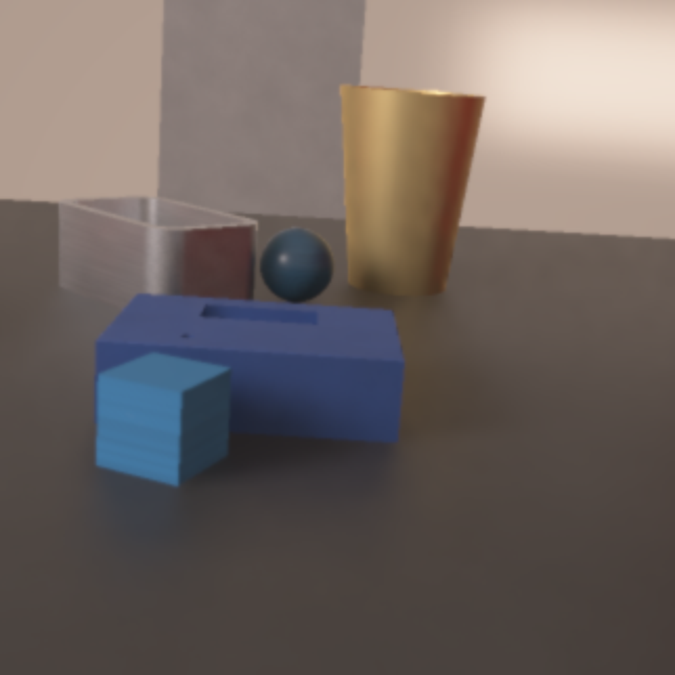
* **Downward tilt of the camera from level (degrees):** 15
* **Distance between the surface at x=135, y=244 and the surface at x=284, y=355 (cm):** 17
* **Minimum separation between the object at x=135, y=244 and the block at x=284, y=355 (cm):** 7
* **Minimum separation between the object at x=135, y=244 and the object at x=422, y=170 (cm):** 8
